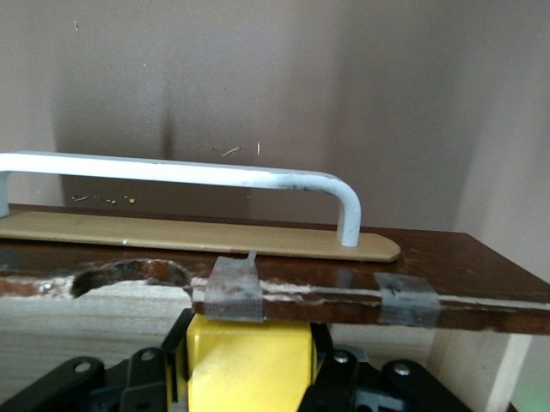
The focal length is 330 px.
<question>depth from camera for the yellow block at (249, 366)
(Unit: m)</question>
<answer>0.134 m</answer>
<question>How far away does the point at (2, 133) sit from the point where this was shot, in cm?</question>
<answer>28.2 cm</answer>
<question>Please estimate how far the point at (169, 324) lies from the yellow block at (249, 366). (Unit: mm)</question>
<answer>81 mm</answer>
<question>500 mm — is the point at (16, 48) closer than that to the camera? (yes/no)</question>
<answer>yes</answer>
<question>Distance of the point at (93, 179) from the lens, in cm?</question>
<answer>29.6 cm</answer>
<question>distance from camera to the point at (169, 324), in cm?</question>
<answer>19.6 cm</answer>
